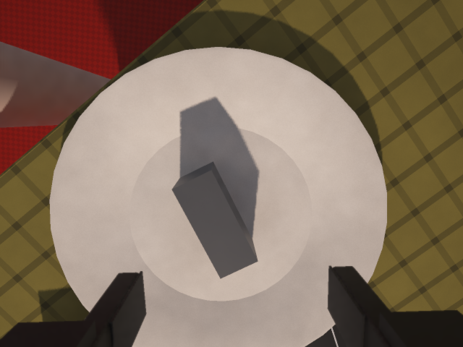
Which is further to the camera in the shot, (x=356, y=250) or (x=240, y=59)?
(x=356, y=250)

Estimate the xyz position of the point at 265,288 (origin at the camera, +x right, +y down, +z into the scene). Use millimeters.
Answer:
(30, 101, 263)

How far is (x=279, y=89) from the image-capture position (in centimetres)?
22.2

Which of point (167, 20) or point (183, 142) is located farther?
point (167, 20)

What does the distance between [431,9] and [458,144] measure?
11.0cm

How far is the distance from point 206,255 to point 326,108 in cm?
15.4

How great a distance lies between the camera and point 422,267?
0.269 meters

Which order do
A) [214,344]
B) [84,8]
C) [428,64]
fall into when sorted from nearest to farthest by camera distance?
[428,64]
[214,344]
[84,8]

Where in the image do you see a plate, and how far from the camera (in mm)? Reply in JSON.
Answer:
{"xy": [268, 171], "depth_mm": 244}

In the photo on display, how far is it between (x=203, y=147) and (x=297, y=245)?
115mm

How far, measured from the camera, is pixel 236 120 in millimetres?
234

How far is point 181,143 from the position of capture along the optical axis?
0.237 m

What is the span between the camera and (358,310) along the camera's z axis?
0.074m

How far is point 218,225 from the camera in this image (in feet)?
0.685

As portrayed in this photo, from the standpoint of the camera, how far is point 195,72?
21.7 centimetres

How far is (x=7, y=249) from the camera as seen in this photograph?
0.832 ft

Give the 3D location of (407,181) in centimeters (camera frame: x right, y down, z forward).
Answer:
(14.9, 0.6, 25.3)

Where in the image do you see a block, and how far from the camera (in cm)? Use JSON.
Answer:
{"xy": [216, 220], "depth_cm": 20.8}

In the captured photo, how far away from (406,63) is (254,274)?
212 mm
